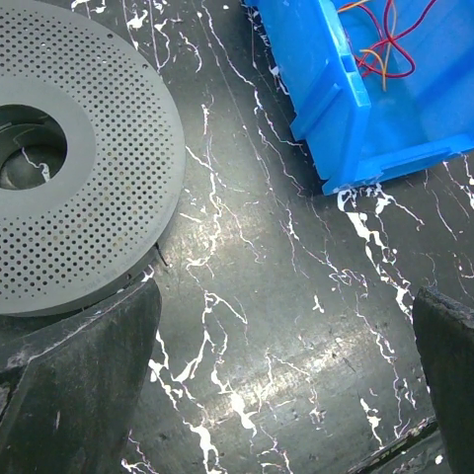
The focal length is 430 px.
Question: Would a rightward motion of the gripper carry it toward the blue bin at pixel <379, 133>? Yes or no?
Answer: yes

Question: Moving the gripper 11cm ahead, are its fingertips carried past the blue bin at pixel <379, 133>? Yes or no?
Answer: no

